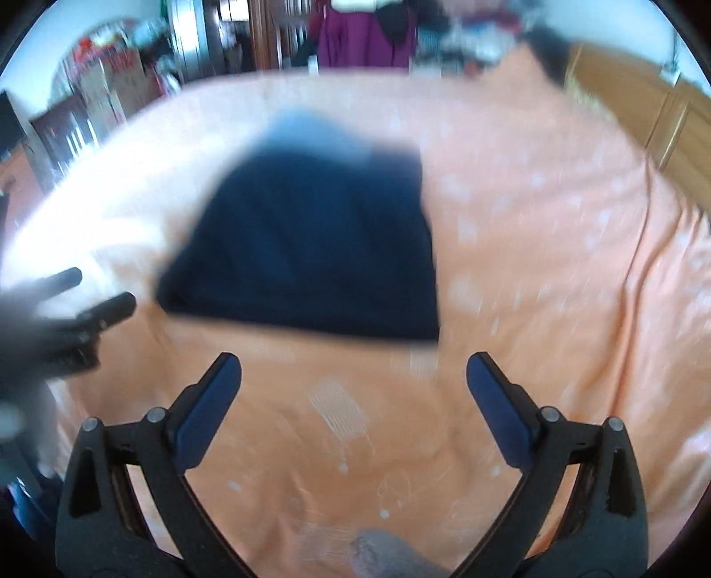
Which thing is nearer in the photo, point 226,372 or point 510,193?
point 226,372

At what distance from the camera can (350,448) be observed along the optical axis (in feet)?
0.438

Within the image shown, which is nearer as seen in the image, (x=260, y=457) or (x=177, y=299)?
(x=260, y=457)

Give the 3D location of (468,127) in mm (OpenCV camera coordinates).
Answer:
(234, -330, 456)

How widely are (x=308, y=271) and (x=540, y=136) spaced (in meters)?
0.640

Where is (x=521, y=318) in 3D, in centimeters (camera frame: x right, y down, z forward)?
(15.1, 2.5, 21.4)

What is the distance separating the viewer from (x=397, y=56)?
104.4 centimetres

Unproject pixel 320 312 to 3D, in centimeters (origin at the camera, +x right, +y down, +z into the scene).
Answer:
(-2.4, 1.6, 19.2)

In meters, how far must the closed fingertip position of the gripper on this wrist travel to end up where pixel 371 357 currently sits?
0.046

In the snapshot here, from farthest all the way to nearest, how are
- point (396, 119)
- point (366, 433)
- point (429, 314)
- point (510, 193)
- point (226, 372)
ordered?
point (396, 119)
point (510, 193)
point (429, 314)
point (366, 433)
point (226, 372)

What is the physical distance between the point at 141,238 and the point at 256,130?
0.292 metres

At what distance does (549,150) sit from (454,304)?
0.494 metres

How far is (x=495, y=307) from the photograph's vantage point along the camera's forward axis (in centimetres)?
22.0

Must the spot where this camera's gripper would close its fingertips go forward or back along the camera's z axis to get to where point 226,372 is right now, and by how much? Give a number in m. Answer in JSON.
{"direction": "back", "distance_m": 0.030}

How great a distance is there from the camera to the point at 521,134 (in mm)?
462

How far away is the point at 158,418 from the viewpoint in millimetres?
64

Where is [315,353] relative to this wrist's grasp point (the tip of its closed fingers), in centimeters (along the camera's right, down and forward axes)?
(-2.6, 0.4, 4.4)

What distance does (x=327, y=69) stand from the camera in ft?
3.646

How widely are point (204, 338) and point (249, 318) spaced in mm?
37

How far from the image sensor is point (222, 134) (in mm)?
395

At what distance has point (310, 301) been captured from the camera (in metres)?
0.197

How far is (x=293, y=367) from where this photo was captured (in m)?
0.165

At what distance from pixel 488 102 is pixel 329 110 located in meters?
0.510

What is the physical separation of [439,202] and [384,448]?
0.882ft

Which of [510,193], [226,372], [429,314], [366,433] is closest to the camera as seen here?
[226,372]

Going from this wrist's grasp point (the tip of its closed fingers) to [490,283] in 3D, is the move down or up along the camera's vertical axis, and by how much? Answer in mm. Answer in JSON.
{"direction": "up", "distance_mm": 42}

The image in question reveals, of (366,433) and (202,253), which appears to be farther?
(202,253)
